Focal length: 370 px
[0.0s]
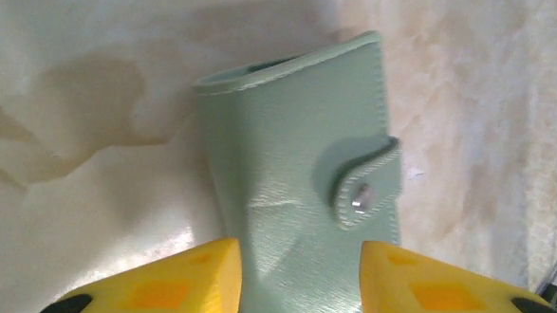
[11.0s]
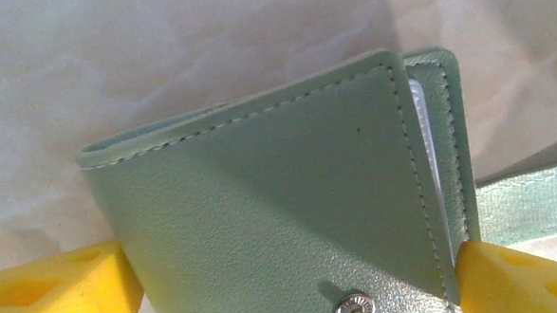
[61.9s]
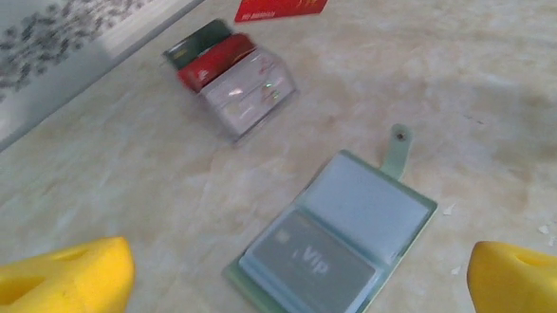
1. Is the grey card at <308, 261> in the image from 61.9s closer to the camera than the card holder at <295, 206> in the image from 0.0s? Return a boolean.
false
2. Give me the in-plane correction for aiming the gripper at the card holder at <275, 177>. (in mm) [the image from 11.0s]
left: 5, then up: 32
